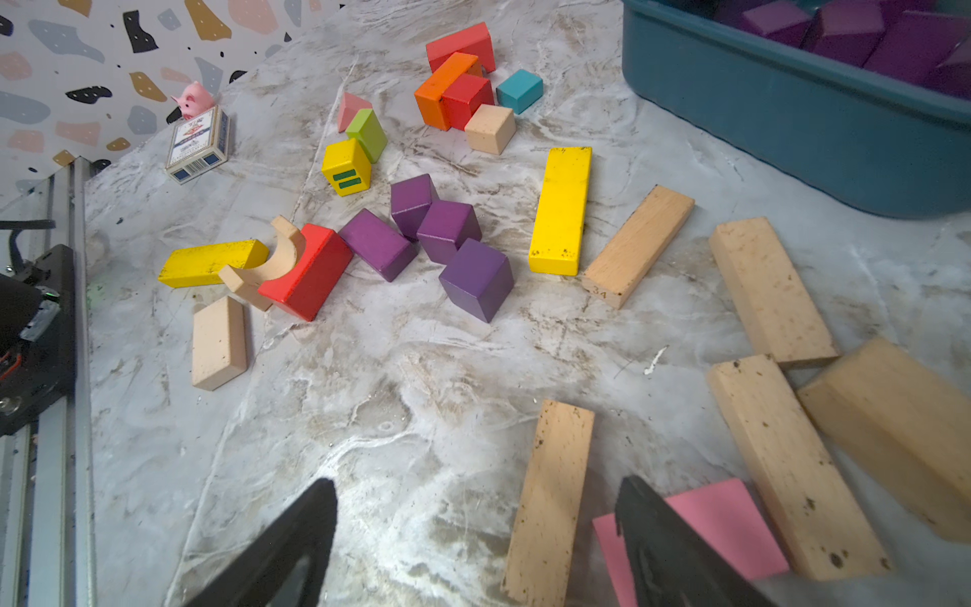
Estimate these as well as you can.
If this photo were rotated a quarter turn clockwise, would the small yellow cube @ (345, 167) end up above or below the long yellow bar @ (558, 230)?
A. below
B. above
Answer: B
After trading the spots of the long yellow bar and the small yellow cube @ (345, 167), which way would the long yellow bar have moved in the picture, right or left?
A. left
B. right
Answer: A
